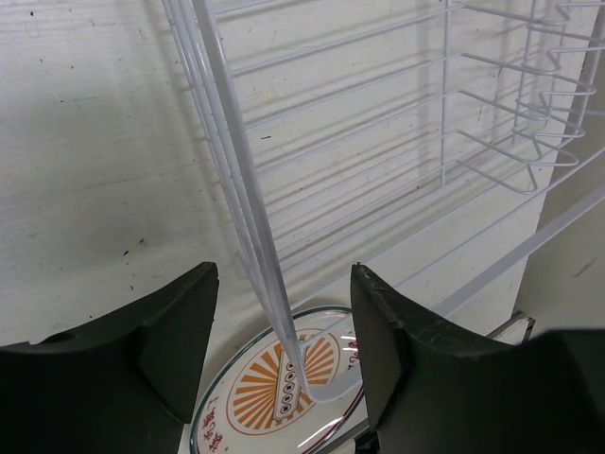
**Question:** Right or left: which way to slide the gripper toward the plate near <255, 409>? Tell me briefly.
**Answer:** The plate near <255, 409> lies to the gripper's left.

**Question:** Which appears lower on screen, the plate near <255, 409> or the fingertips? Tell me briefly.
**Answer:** In the photo, the plate near <255, 409> appears lower than the fingertips.

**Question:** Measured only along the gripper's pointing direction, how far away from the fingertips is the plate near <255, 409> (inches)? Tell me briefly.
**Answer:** The along-axis distance from the fingertips to the plate near <255, 409> works out to 0.3 in.

